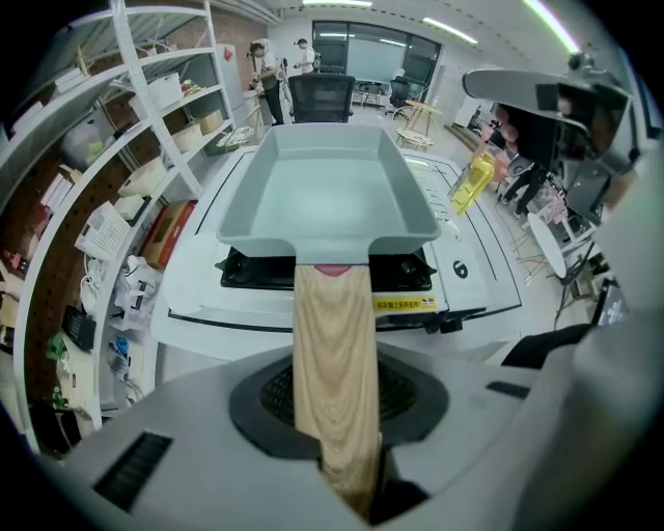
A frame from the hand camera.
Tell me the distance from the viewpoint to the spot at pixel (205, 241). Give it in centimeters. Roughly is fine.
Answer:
24
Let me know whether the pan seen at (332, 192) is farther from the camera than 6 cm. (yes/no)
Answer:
yes
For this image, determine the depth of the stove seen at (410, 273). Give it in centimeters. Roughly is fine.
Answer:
15
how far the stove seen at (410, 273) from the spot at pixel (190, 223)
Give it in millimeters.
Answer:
440
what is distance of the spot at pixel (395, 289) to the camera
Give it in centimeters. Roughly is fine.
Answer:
14
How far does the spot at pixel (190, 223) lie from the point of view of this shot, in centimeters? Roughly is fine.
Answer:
28
